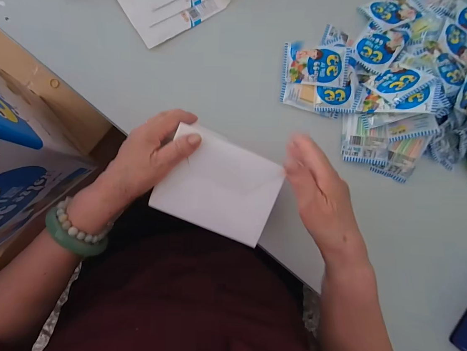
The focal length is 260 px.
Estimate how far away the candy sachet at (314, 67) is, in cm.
41.7
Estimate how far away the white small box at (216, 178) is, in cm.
31.3
